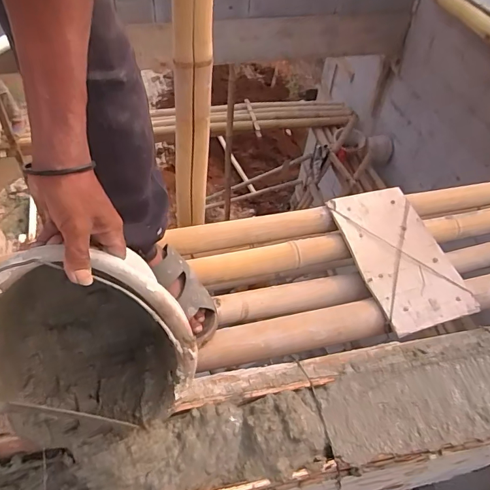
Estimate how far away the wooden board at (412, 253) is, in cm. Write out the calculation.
Opposite edges: (362, 192), (441, 324)
True size ≈ 29.5 cm
Size in pixels = √((441 − 362)² + (324 − 192)²) = 154 px
Focal length ≈ 420 px
Depth = focal length × true size ÷ size in pixels = 420 × 29.5 ÷ 154 = 80.5 cm
